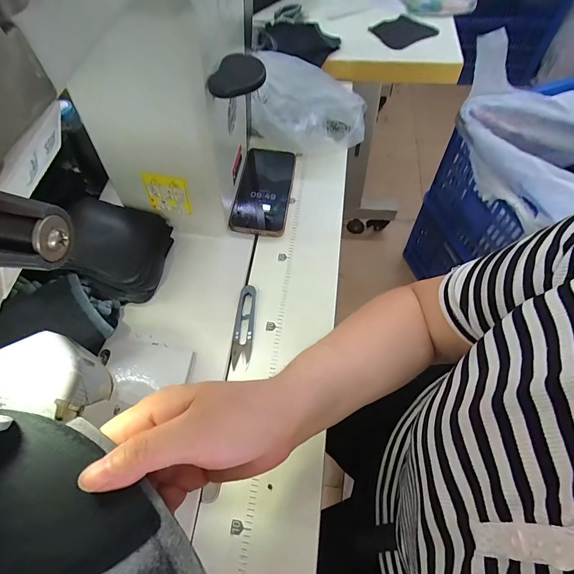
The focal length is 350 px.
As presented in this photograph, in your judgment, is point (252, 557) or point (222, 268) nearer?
point (252, 557)

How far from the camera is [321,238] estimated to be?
0.46m

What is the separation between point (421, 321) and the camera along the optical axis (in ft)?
1.08

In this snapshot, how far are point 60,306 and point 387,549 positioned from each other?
0.42 meters

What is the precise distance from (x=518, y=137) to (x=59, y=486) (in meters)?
1.22

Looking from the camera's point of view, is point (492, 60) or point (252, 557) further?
point (492, 60)

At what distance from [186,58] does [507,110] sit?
97.7 centimetres

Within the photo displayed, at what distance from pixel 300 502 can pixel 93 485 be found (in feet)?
0.71

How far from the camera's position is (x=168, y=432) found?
17.8 centimetres

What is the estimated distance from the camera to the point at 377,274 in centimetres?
132.7

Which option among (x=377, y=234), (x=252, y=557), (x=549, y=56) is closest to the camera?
(x=252, y=557)

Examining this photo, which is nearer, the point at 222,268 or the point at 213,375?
the point at 213,375

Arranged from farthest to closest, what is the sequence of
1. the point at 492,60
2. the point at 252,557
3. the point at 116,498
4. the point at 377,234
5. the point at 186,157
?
the point at 377,234, the point at 492,60, the point at 186,157, the point at 252,557, the point at 116,498

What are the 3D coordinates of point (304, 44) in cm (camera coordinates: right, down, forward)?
(3.2, -46.1, 65.8)

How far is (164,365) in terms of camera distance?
0.38 meters

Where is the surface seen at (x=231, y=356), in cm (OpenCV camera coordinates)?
(-6.3, 7.9, 39.3)

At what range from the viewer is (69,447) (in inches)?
7.18

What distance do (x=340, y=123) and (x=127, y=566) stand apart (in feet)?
1.92

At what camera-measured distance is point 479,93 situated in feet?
2.88

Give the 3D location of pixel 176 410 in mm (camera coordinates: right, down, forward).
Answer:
(-60, 67, 189)

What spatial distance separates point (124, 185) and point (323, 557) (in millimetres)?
522

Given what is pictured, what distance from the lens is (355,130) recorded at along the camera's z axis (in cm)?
55.9

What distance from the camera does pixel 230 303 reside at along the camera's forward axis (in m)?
0.42
